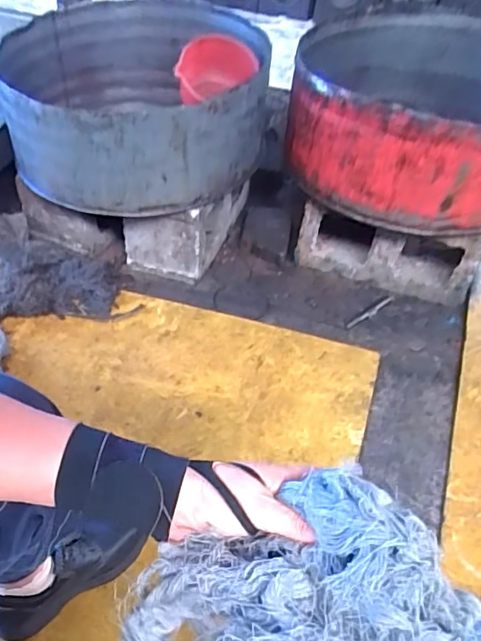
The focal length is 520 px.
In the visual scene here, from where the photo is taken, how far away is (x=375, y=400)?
1.012m

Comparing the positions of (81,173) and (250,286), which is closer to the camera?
(81,173)

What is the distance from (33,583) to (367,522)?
19.98 inches

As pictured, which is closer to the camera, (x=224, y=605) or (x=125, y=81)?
(x=224, y=605)

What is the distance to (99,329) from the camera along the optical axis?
3.649 ft

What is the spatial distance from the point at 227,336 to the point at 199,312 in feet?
0.289

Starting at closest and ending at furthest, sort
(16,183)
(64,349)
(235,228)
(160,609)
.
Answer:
(160,609), (64,349), (16,183), (235,228)

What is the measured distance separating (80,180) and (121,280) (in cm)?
25.9

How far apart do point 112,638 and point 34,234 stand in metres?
0.960

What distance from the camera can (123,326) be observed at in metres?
1.116

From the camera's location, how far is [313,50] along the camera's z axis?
1311mm

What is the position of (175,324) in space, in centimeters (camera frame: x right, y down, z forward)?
(-14.1, 1.5, 112.2)

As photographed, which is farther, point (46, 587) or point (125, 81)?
point (125, 81)

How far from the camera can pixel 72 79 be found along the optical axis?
4.836ft

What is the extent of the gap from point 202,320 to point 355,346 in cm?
31.8

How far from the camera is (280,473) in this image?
1.176ft

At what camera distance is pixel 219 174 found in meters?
1.150

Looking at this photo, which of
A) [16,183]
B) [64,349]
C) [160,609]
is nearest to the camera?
[160,609]

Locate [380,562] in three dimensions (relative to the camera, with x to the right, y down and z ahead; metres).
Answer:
(0.081, 0.139, 0.287)

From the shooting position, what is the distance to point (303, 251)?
1237 millimetres

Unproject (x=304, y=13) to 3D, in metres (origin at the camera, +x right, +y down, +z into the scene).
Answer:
(0.236, -1.212, 2.491)

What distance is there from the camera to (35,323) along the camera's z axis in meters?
1.101

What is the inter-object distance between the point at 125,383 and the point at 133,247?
1.125ft
